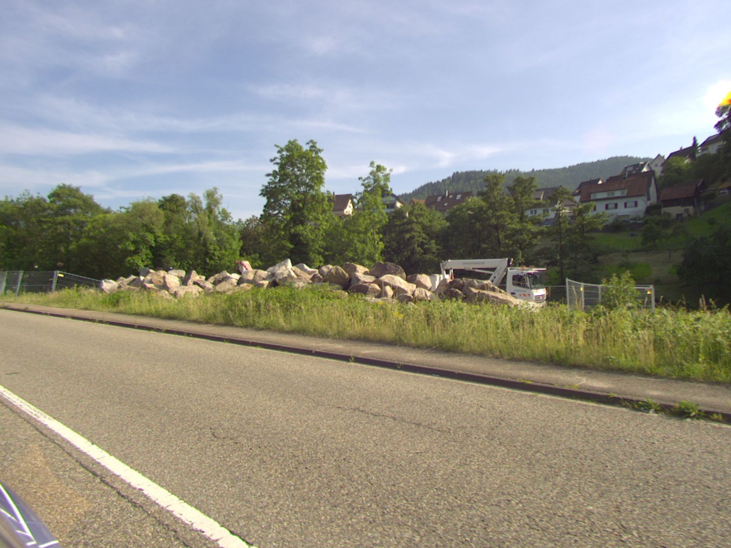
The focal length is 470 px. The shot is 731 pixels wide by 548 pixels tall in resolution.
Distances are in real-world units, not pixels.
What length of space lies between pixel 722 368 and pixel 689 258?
70.8 meters

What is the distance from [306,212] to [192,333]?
32.2m

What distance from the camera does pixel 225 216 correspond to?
5361 cm

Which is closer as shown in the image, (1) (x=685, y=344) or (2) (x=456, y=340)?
(1) (x=685, y=344)

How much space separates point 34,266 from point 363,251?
41447 mm

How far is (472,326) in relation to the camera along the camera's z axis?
8.68m

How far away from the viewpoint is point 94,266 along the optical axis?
54920 millimetres

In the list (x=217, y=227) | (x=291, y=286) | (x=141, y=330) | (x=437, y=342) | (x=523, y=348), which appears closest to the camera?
(x=523, y=348)

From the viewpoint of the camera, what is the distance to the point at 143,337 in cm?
1246

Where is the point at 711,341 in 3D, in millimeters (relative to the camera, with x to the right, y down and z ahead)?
(4866, 927, 6392)

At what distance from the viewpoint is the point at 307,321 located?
11.7m

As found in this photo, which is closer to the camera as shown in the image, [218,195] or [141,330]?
[141,330]

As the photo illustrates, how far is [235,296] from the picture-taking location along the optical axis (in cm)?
1659

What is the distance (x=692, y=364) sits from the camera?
6.07 meters

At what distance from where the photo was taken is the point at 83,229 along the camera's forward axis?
58.5 metres

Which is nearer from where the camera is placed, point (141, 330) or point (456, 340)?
point (456, 340)

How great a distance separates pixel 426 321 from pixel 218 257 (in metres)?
42.0

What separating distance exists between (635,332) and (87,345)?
11.1 m

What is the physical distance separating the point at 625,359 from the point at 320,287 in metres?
11.2

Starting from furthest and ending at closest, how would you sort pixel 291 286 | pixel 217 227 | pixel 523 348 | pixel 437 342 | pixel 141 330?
pixel 217 227, pixel 291 286, pixel 141 330, pixel 437 342, pixel 523 348

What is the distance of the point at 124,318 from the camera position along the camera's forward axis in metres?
17.3

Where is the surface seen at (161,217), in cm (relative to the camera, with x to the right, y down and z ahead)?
(-2049, -557, 4775)

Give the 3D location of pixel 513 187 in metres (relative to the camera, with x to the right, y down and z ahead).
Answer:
(24.69, -14.03, 76.53)
